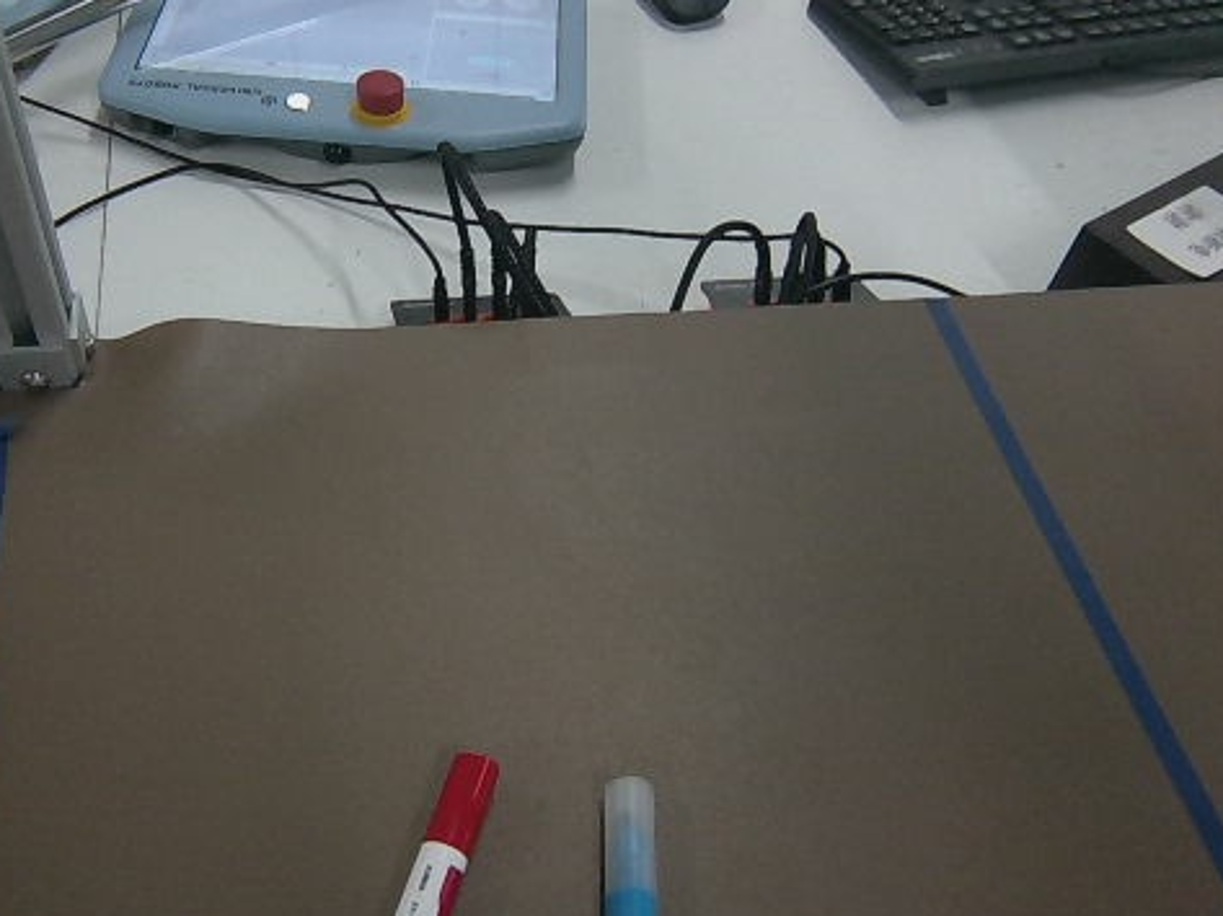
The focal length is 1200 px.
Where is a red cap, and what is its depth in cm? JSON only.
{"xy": [466, 795], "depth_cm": 36.8}
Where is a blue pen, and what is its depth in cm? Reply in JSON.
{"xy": [627, 800], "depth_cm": 37.2}
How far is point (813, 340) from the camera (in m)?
0.53
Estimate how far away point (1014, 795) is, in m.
0.40
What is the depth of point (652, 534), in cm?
45.2
